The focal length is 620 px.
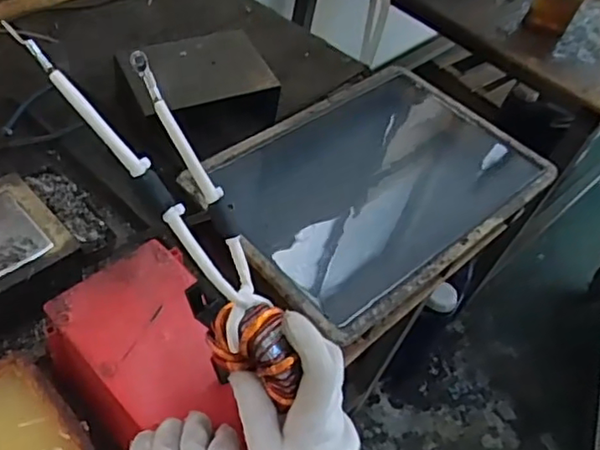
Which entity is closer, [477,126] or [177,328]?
[177,328]

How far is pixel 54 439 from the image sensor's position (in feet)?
1.686

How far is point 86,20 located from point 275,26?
13.39 inches

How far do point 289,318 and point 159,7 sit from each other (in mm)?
887

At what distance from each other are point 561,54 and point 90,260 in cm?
107.1

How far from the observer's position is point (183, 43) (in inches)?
36.38

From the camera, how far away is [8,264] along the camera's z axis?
0.599 metres

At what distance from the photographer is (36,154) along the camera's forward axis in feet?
2.641

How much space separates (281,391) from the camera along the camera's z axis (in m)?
0.441

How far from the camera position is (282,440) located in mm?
439

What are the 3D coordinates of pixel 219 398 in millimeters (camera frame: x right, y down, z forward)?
(-70, 148, 517)

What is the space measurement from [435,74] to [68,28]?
1.806 m

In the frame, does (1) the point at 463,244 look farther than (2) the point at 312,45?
No

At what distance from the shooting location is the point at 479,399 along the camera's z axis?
5.339 ft

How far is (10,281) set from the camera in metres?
0.585

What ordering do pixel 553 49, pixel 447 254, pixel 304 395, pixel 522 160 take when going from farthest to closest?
pixel 553 49, pixel 522 160, pixel 447 254, pixel 304 395

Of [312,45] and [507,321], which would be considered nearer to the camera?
[312,45]

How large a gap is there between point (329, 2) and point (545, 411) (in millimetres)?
1186

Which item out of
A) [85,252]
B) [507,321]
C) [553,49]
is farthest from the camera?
[507,321]

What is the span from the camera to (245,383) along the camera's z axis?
0.448 metres

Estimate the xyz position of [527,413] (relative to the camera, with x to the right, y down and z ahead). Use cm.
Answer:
(58.2, 49.3, 168.4)

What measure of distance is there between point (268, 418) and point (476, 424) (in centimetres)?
129.6

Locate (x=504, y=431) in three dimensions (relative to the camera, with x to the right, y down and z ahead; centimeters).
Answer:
(49.6, 51.2, 158.8)
